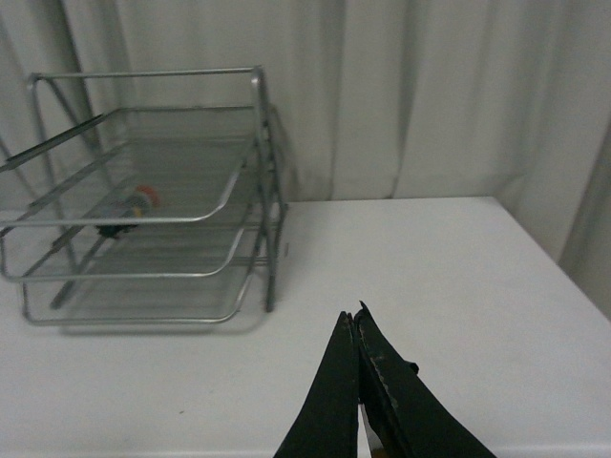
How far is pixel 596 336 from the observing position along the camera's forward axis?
1.374 ft

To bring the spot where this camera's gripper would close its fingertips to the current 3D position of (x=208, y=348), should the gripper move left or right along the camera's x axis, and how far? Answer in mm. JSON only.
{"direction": "left", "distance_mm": 116}

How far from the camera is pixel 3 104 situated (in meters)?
0.588

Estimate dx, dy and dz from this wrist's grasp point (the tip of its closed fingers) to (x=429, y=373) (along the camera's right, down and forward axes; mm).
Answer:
(118, 121, 286)

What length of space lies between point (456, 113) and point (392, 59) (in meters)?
0.136

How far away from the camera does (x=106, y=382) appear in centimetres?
39.0

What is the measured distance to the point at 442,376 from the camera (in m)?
0.383

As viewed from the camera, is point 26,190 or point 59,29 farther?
point 59,29

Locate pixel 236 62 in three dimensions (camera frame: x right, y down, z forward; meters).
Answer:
(-0.104, -0.255, 0.564)

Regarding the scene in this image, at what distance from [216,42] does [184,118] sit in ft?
0.421

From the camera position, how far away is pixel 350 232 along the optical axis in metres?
0.610

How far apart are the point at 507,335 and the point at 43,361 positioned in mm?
517

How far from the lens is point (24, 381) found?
1.295ft

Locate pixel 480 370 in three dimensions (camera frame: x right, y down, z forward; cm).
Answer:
(17.9, 14.1, 38.7)

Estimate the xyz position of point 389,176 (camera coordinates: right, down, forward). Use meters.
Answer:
(0.146, -0.101, 0.668)

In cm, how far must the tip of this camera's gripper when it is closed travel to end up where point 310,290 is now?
40.0

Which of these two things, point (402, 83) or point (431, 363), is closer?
point (431, 363)

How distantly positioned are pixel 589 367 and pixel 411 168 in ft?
1.264

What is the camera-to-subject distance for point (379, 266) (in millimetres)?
535

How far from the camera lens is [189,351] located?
16.50 inches

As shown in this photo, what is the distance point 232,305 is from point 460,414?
277mm

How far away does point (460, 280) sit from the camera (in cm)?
50.7

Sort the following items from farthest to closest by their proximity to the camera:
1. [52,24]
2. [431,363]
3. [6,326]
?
[52,24], [6,326], [431,363]

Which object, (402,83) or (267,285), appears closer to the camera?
(267,285)

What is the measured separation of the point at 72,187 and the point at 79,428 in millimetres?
278

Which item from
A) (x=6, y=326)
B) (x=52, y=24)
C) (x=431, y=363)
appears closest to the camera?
(x=431, y=363)

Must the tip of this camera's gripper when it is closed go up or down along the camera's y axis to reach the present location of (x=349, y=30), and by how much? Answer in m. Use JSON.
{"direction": "up", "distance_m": 0.312}
